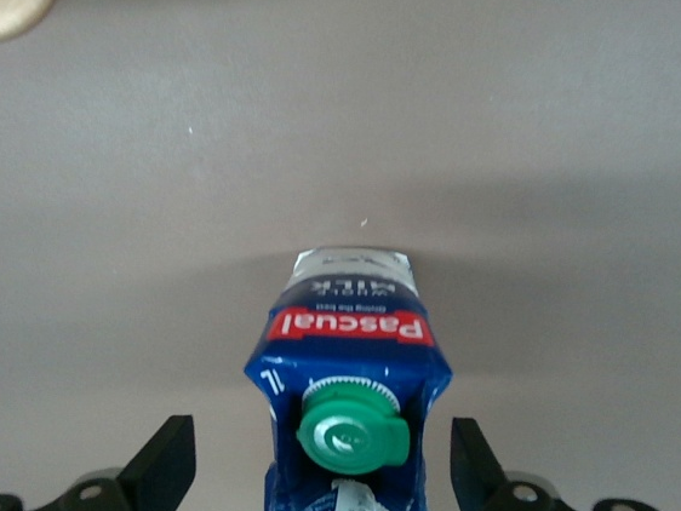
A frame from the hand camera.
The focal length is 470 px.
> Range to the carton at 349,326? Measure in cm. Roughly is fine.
16
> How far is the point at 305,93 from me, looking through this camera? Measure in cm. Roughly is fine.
31
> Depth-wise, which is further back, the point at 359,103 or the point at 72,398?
point at 72,398
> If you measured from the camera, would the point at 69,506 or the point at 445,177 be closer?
point at 69,506
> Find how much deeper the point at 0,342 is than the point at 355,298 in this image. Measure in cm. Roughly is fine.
17
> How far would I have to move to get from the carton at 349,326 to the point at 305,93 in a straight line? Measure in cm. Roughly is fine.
20
